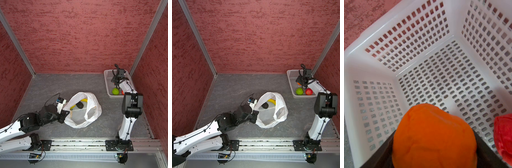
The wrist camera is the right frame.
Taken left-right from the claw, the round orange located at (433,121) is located 0.2 centimetres to the right.
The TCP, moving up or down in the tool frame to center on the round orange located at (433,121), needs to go 3.1 centimetres up.
